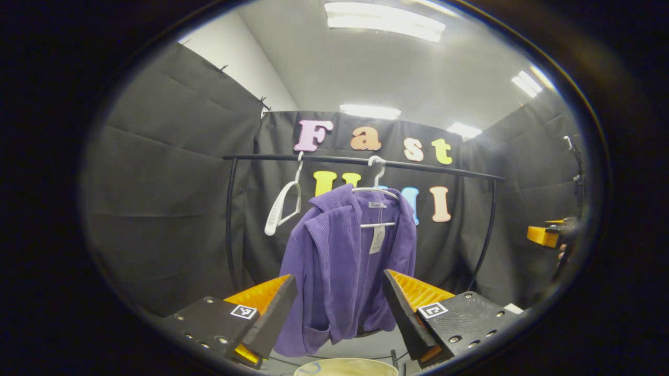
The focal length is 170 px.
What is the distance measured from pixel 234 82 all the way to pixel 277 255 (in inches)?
62.48

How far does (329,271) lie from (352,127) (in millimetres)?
1253

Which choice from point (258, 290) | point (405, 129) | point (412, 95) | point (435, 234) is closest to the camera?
point (258, 290)

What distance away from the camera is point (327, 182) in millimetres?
1149

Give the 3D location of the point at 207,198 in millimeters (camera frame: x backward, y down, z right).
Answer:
(-779, 51, -741)

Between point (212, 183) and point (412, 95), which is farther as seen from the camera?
point (412, 95)

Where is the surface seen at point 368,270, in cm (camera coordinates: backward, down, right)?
(-43.6, 26.9, 10.2)

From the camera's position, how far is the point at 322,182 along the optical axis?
114.8 centimetres

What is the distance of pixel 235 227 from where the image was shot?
95.9cm

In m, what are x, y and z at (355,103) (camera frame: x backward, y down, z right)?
(-2.801, -1.916, 0.414)

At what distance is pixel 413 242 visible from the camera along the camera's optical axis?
0.44 meters

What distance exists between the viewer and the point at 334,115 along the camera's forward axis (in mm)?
1299

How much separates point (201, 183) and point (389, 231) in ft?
3.23

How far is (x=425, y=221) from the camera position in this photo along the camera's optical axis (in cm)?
98.9

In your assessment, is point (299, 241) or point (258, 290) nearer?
point (258, 290)

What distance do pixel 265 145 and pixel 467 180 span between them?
1540mm

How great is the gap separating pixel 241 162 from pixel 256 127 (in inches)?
17.97

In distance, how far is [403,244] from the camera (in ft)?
1.42

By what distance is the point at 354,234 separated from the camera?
0.32m

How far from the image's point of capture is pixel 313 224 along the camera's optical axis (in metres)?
0.30

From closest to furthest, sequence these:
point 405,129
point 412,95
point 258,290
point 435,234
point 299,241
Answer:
point 258,290, point 299,241, point 435,234, point 405,129, point 412,95

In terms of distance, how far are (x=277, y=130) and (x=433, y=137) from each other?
1265mm

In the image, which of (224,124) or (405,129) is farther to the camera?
(405,129)
